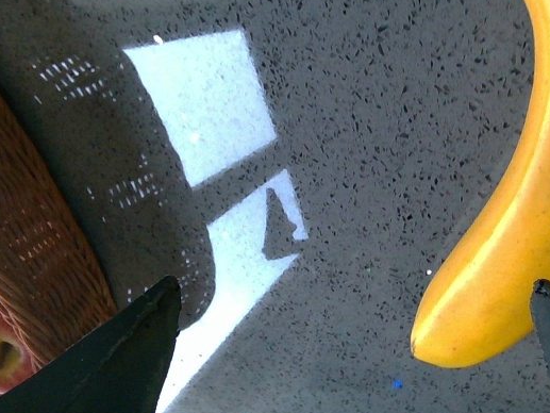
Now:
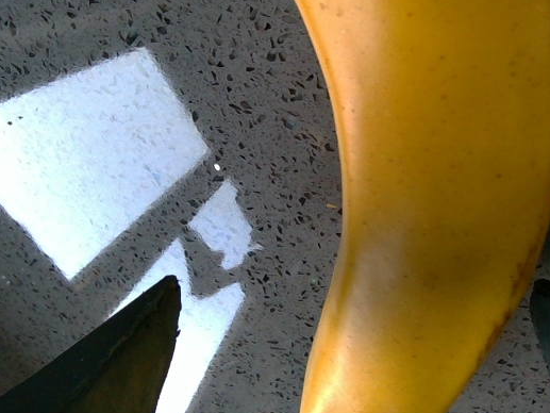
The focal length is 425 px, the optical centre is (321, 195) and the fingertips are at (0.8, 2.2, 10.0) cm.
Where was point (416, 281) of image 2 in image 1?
out of view
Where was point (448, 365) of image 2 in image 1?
out of view
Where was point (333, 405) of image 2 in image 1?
[462, 297]
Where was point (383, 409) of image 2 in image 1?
[503, 303]
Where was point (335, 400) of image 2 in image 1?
[466, 294]
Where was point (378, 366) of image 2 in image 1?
[511, 269]
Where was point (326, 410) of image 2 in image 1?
[453, 302]
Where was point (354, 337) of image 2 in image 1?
[500, 244]
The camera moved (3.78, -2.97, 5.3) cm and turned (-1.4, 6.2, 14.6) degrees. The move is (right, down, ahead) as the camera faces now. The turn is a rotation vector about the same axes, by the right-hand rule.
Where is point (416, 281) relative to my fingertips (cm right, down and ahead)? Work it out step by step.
In image 1: out of view, so can't triangulate
Depth ≈ 7.5 cm
Right of the camera = (x − centre x) × depth / focal length = (416 − 321) × 7.5 / 425 = 1.7 cm
Down from the camera = (y − centre y) × depth / focal length = (281 − 195) × 7.5 / 425 = 1.5 cm
From the fingertips = (right, down, depth) − fingertips = (1.7, 1.5, 7.5) − (0.8, 2.2, 10.0) = (0.9, -0.7, -2.5) cm
Would closing now pinch that exact spot? no
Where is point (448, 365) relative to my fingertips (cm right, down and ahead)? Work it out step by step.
In image 1: out of view, so can't triangulate
Depth ≈ 8.5 cm
Right of the camera = (x − centre x) × depth / focal length = (448 − 321) × 8.5 / 425 = 2.5 cm
Down from the camera = (y − centre y) × depth / focal length = (365 − 195) × 8.5 / 425 = 3.4 cm
From the fingertips = (right, down, depth) − fingertips = (2.5, 3.4, 8.5) − (0.8, 2.2, 10.0) = (1.7, 1.2, -1.5) cm
Would closing now pinch that exact spot? yes
